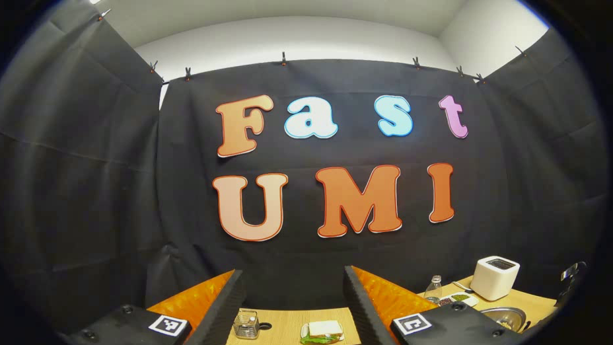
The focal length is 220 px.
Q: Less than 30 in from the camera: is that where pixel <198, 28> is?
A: no
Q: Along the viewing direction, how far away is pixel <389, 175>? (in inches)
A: Close to 34.1 in.
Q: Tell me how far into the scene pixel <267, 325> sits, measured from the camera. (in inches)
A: Its depth is about 21.8 in.
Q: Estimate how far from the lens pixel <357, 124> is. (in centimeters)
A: I'd estimate 93.6 cm.
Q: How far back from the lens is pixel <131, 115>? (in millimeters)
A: Somewhere near 658 mm.
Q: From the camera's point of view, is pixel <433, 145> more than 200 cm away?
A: no
